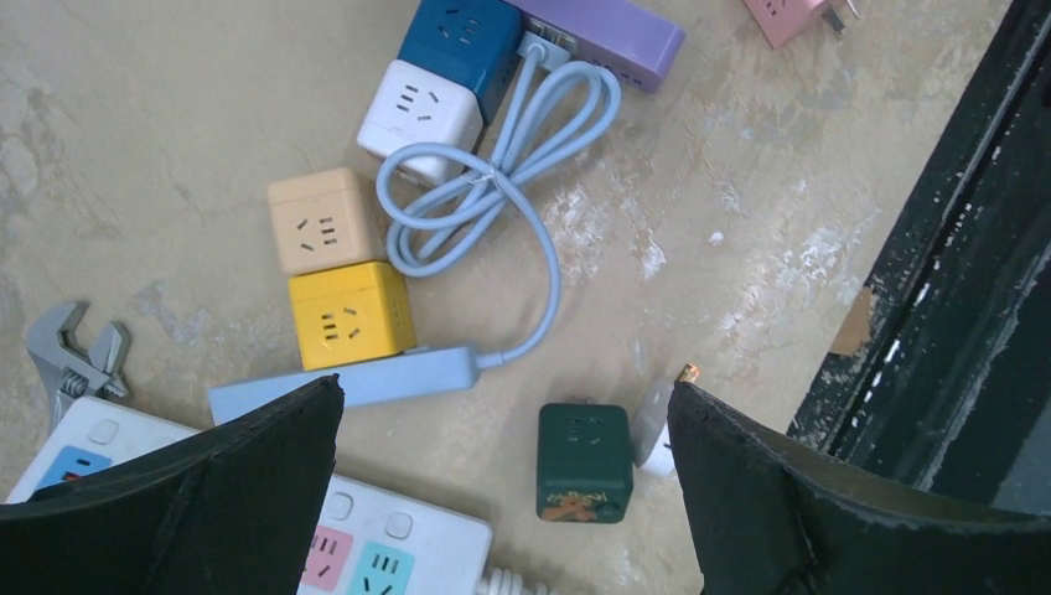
Turn the photo upside down with a half-turn. Is the lilac power strip at x=615, y=36 then to the right or left of the cream socket block at x=322, y=216?
=> left
With scissors working down from the picture's top, which of the green cube socket at x=585, y=484 or the white plug at x=425, y=110 do they reach first?
=> the white plug
Compared with panning right, does panning the camera left carry less or more chance of the cream socket block at x=322, y=216 blocking the middle of the view?
=> more
If someone meant to list the white plug at x=425, y=110 and the green cube socket at x=585, y=484 from left to right but mistakenly went right to left, which would they name first, the white plug at x=425, y=110 or the green cube socket at x=585, y=484?
=> the green cube socket
Suppose someone at the camera is told the white plug at x=425, y=110 is rightward of the lilac power strip at x=615, y=36. Were they told the truth?
=> no
